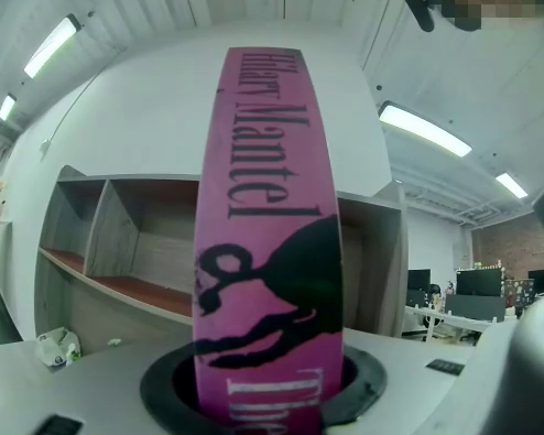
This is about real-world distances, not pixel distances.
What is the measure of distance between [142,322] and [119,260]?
0.163 metres

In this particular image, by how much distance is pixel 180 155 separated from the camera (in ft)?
1.427

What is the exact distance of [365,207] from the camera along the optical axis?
0.258 meters

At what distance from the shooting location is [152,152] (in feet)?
1.458

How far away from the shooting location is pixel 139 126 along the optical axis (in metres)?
0.490

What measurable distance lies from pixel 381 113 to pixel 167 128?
159.2 cm

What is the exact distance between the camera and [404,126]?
1.210 m

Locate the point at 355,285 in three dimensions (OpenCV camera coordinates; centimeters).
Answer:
(18.6, 14.8, 32.9)

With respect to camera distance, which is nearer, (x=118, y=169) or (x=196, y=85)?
(x=118, y=169)

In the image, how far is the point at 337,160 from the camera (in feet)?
1.396

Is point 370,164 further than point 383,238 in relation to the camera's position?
Yes

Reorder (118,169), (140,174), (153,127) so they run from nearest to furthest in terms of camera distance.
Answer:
(140,174)
(118,169)
(153,127)

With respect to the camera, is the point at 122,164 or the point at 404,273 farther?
the point at 122,164

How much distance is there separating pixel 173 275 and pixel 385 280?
17.23 inches

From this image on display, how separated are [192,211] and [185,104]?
44.8 cm

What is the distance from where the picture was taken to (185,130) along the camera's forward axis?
1.534 ft

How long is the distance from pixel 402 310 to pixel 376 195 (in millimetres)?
225

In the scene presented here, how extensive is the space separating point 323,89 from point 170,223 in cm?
65.9

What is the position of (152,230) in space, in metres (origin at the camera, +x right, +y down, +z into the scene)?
(-0.302, 0.028, 0.363)

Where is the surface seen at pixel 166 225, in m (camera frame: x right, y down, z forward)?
(-0.259, 0.015, 0.367)

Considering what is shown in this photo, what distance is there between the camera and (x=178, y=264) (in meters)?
0.340

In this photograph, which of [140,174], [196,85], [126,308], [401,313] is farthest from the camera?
[196,85]

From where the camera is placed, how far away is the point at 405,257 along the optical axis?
0.219m
